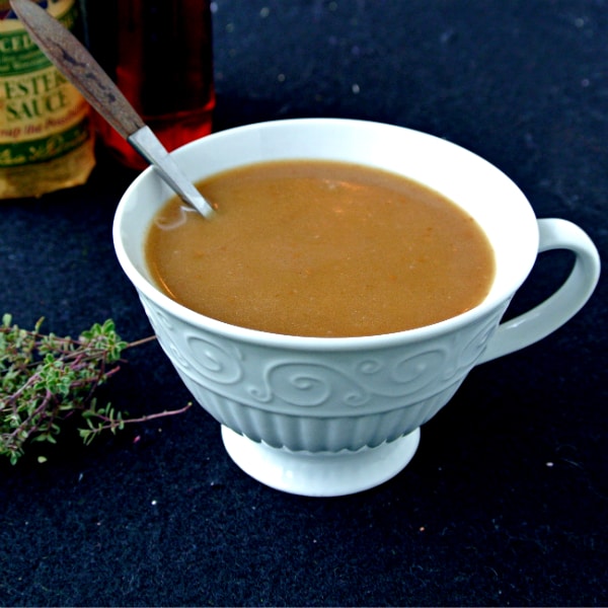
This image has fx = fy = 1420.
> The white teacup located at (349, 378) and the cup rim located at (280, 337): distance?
0.8in
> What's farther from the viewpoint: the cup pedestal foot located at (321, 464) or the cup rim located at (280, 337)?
the cup pedestal foot
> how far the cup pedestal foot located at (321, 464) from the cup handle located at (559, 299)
3.0in
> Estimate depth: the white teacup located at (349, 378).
12.8in
